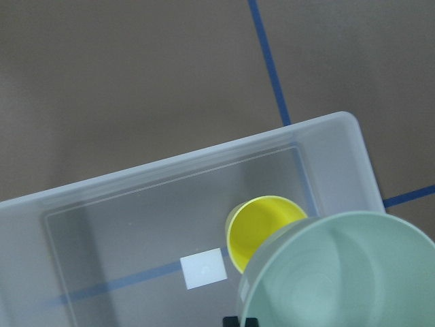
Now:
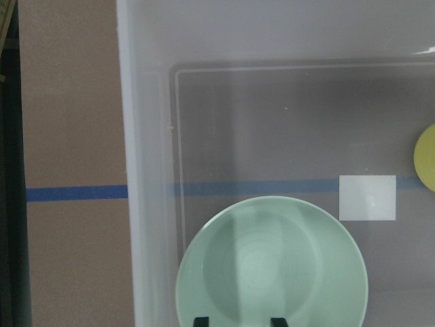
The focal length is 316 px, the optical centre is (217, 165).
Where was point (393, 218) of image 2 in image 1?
[225, 277]
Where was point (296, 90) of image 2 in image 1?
[135, 207]
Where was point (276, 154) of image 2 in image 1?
[131, 255]
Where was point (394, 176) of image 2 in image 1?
[218, 248]
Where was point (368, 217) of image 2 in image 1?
[207, 281]
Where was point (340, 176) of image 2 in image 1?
[181, 258]
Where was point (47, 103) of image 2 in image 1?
out of view
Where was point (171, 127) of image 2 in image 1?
[50, 256]
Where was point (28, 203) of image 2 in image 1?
out of view
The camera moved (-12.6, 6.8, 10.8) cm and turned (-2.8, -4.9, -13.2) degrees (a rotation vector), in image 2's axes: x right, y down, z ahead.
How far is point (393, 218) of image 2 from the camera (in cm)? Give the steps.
Same point in image 1: (225, 277)
Lens distortion: small
Corrected for the turn = (225, 277) rotated by (2.8, 4.9, 13.2) degrees = (228, 262)
Parallax in x = 228 - 393 = -165 px
Pixels from centre = 228 - 217 = 11 px
Depth = (focal length * move right - pixels from centre * move ahead) / parallax = (316 * (-12.6) - 11 * 10.8) / (-165) = (-3981.6 - 118.8) / (-165) = -4100.4 / (-165) = 24.9 cm
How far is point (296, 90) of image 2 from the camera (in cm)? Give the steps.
Same point in image 1: (135, 207)
Lens distortion: small
Corrected for the turn = (135, 207) rotated by (2.8, 4.9, 13.2) degrees = (158, 175)
Parallax in x = 158 - 296 = -138 px
Pixels from centre = 158 - 217 = -59 px
Depth = (focal length * move right - pixels from centre * move ahead) / parallax = (316 * (-12.6) - (-59) * 10.8) / (-138) = (-3981.6 - (-637.2)) / (-138) = -3344.4 / (-138) = 24.2 cm
